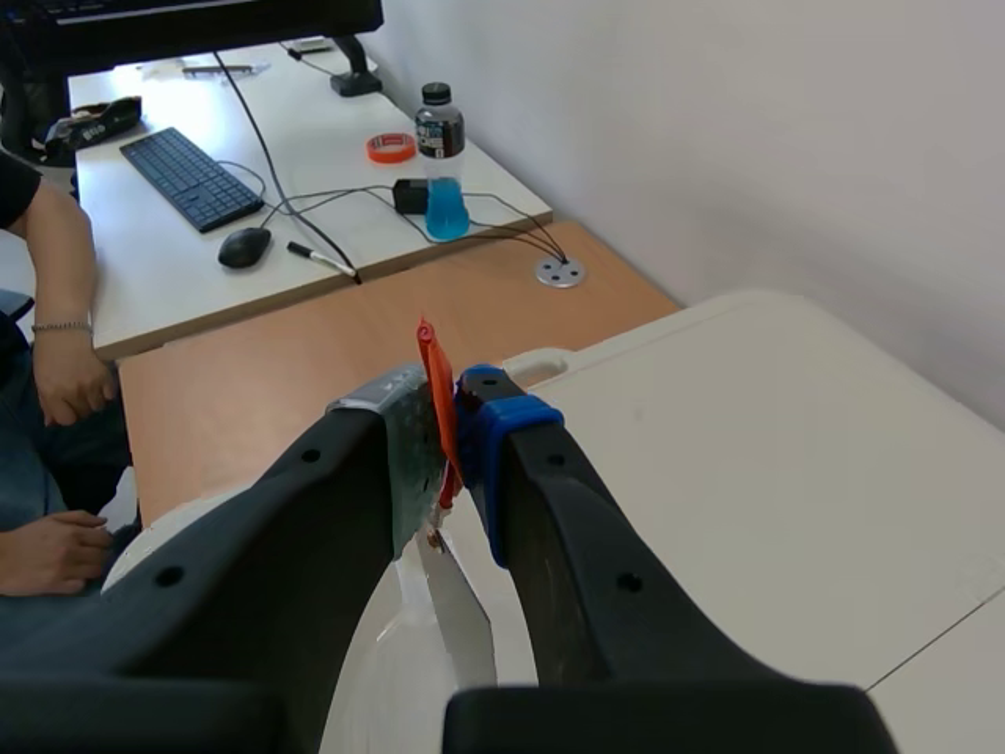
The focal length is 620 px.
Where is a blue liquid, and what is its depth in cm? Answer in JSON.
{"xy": [448, 220], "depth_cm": 96.0}
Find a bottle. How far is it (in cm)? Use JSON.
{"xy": [437, 121], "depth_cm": 83.7}
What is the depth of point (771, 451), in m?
0.399
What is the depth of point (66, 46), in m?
1.000
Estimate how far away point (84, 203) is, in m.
1.057
